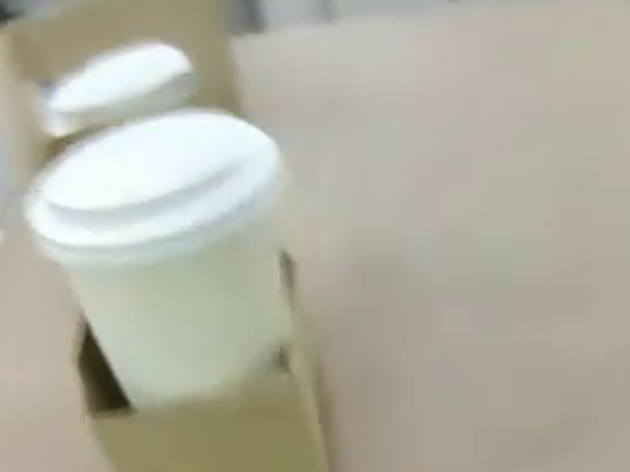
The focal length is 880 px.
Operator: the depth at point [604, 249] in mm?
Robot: 510 millimetres or so.
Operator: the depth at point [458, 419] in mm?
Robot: 410 millimetres or so.
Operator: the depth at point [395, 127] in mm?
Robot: 699 millimetres or so.
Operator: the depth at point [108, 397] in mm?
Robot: 350 millimetres or so.
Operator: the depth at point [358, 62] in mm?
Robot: 838 millimetres or so.
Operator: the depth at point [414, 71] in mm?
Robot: 796 millimetres or so.
